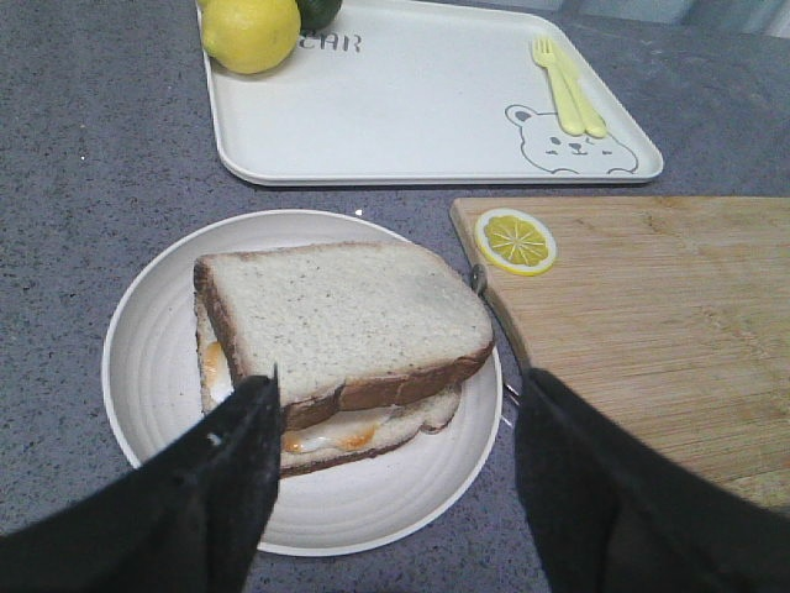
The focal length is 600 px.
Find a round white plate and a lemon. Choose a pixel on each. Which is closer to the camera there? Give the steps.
Round white plate: pixel (148, 371), depth ~ 29.8 cm
Lemon: pixel (251, 31), depth ~ 44.9 cm
Compare the depths: 29.8 < 44.9
Closer to the camera: round white plate
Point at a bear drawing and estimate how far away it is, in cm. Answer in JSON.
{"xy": [572, 142], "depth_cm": 53.8}
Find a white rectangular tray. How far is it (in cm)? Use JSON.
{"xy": [407, 111], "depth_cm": 51.1}
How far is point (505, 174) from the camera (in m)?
0.471
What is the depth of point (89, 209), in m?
0.365
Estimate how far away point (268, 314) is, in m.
0.283
